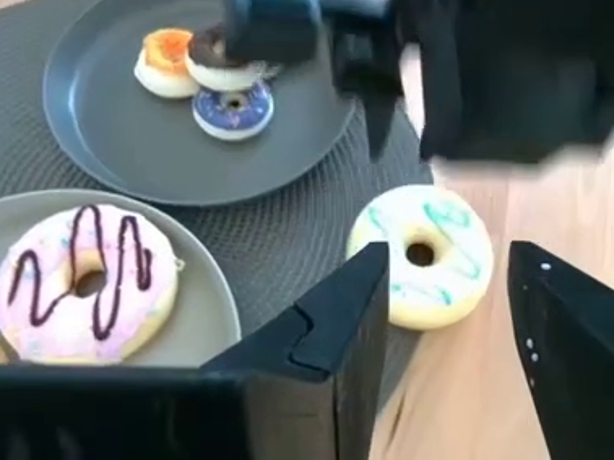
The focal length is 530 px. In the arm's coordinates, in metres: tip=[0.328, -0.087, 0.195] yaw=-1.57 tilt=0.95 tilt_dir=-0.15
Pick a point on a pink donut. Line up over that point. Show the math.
Pink donut: at (65, 327)
Where the gripper would land: (330, 421)
Offset right in the image ≈ -0.129 m
Offset up in the image ≈ 0.032 m
Image right, in the arm's axes = (cos(yaw), sin(yaw)) = (cos(-1.57), sin(-1.57)) = (0.001, -1.000)
Image up, in the arm's axes = (-sin(yaw), cos(yaw)) = (1.000, 0.001)
Move = offset right × image right + offset up × image up = -0.129 × (0.001, -1.000) + 0.032 × (1.000, 0.001) = (0.032, 0.129) m
Goal = tip + move = (0.328, -0.087) + (0.032, 0.129) = (0.360, 0.042) m
Length of the move = √(0.032² + 0.129²) = 0.133 m
Lined up already (within 0.02 m)? 0.133 ≥ 0.02, so no
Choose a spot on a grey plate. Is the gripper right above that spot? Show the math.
Grey plate: at (130, 137)
Where the gripper would land: (330, 421)
Offset right in the image ≈ -0.136 m
Offset up in the image ≈ 0.158 m
Image right, in the arm's axes = (cos(yaw), sin(yaw)) = (cos(-1.57), sin(-1.57)) = (0.001, -1.000)
Image up, in the arm's axes = (-sin(yaw), cos(yaw)) = (1.000, 0.001)
Move = offset right × image right + offset up × image up = -0.136 × (0.001, -1.000) + 0.158 × (1.000, 0.001) = (0.158, 0.136) m
Goal = tip + move = (0.328, -0.087) + (0.158, 0.136) = (0.486, 0.049) m
Length of the move = √(0.158² + 0.136²) = 0.208 m
Lined up (within 0.02 m)? 0.208 ≥ 0.02, so no
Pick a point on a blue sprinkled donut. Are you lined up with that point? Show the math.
Blue sprinkled donut: at (231, 112)
Where the gripper would land: (330, 421)
Offset right in the image ≈ -0.075 m
Offset up in the image ≈ 0.170 m
Image right, in the arm's axes = (cos(yaw), sin(yaw)) = (cos(-1.57), sin(-1.57)) = (0.001, -1.000)
Image up, in the arm's axes = (-sin(yaw), cos(yaw)) = (1.000, 0.001)
Move = offset right × image right + offset up × image up = -0.075 × (0.001, -1.000) + 0.170 × (1.000, 0.001) = (0.170, 0.075) m
Goal = tip + move = (0.328, -0.087) + (0.170, 0.075) = (0.498, -0.012) m
Length of the move = √(0.170² + 0.075²) = 0.186 m
Lined up (within 0.02 m)? 0.186 ≥ 0.02, so no
